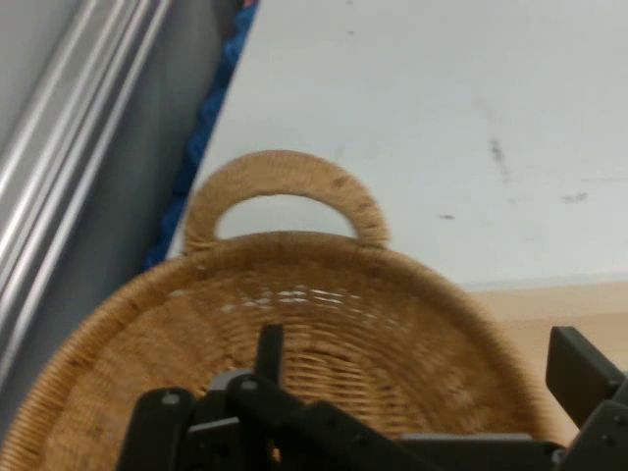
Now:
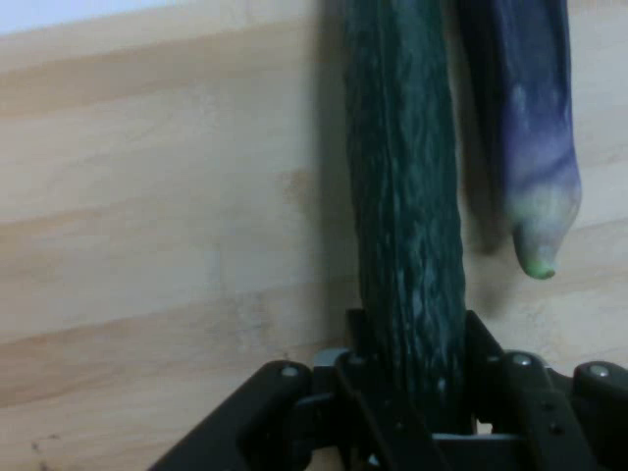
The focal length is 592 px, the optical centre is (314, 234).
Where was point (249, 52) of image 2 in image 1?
out of view
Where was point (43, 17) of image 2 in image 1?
[572, 274]
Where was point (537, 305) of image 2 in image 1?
out of view
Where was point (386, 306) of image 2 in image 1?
out of view
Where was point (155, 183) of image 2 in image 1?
out of view
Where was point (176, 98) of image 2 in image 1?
out of view
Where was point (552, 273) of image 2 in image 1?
out of view
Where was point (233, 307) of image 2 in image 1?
out of view
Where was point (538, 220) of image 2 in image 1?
out of view
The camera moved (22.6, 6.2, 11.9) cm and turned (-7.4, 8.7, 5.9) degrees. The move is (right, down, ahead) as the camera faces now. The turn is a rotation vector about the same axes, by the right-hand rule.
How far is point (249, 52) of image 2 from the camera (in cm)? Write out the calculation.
Match in image 1: out of view, so can't triangulate
Depth ≈ 26.3 cm
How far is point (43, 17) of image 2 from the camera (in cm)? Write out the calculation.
Match in image 1: (572, 274)
Lens distortion: small
Corrected for the turn = (572, 274) rotated by (7.4, -8.7, -5.9) degrees = (470, 176)
Disparity in x = 470 − 43 = 427 px
Pixels from centre = 470 − 314 = 156 px
Depth = (focal length × move right − pixels from centre × move ahead) / disparity = (592 × 22.6 − 156 × 11.9) / 427 = (13379.2 − 1856.4) / 427 = 11522.8 / 427 = 27.0 cm
